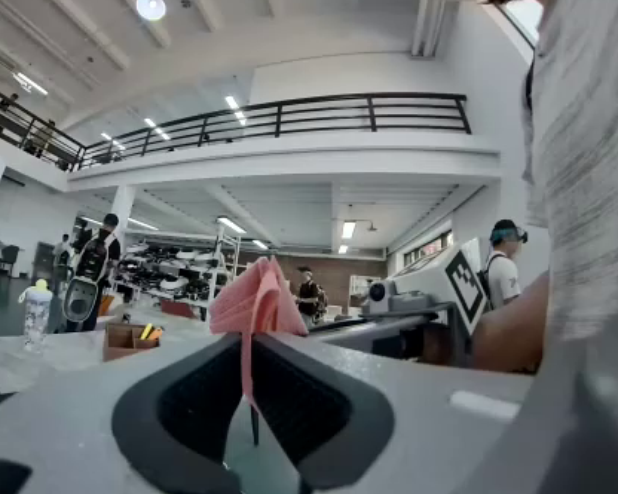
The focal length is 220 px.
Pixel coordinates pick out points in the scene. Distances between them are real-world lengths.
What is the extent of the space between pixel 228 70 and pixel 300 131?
199.3 cm

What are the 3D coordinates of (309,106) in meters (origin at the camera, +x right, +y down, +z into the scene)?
(0.102, -2.099, 3.034)

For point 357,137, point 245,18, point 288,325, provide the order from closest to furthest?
point 288,325
point 357,137
point 245,18

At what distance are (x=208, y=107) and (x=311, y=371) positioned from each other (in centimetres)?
480.3

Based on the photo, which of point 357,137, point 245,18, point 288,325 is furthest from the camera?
point 245,18

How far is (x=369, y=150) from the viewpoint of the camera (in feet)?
7.903

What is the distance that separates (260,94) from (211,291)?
324.2 centimetres

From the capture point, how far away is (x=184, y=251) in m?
2.846

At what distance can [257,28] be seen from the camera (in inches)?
117.42

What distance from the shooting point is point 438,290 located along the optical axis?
0.610 ft

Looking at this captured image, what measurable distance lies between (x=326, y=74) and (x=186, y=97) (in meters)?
2.728

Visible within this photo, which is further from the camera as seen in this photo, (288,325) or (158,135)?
(158,135)

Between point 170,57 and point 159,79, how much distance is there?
0.580 metres

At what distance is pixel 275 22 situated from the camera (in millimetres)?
2961

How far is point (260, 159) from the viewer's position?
255.2cm

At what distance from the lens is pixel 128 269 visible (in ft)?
9.348

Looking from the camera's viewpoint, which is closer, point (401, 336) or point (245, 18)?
point (401, 336)

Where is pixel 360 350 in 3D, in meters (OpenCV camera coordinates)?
(0.035, 0.067, 0.144)

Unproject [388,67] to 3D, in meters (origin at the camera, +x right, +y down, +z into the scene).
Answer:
(1.485, -2.859, 3.096)

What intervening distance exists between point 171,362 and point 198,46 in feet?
17.489

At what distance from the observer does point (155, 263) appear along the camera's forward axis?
270.6 centimetres

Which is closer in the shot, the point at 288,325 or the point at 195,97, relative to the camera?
the point at 288,325

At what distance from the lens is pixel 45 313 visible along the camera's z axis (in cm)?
37.1
